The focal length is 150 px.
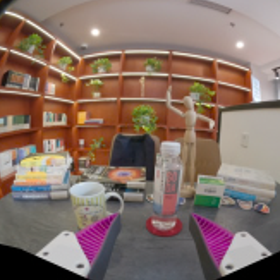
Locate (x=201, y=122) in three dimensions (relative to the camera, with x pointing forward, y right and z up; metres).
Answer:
(2.525, 1.097, 0.328)

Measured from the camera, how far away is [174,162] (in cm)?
27.6

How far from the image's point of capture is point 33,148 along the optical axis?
1.56m

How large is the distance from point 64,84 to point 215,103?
2.65m

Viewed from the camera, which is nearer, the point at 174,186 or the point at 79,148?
the point at 174,186

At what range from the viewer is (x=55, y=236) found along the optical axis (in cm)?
23.6

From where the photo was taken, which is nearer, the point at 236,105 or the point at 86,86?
the point at 236,105

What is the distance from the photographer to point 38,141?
63.11 inches

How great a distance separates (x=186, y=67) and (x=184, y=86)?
0.39m

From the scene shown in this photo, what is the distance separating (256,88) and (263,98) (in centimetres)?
217.9

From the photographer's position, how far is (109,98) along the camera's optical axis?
2442mm

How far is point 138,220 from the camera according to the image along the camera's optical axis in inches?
13.02

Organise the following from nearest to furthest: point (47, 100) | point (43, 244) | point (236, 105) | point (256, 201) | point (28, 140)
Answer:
point (43, 244) < point (256, 201) < point (236, 105) < point (28, 140) < point (47, 100)

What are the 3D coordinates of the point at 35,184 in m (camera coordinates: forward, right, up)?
(0.390, -0.355, -0.135)

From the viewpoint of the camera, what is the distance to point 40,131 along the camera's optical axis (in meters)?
1.58

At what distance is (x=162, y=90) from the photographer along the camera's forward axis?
2.48 metres

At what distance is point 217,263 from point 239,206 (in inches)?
16.58
